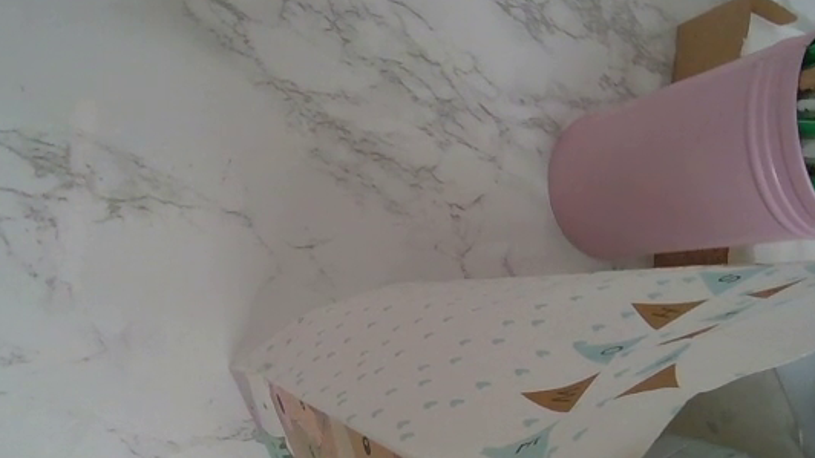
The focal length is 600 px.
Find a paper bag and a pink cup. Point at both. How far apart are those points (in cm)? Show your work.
Paper bag: at (435, 418), depth ≈ 14.4 cm
Pink cup: at (694, 166), depth ≈ 32.3 cm
Gap across the image ≈ 20.2 cm
Depth gap = 32.3 - 14.4 = 17.9 cm
Distance = √(gap across the image² + depth gap²) = √(20.2² + 17.9²) = 27.0 cm
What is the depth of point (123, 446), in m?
0.302
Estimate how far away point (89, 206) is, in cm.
29.5
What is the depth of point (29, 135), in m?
0.283
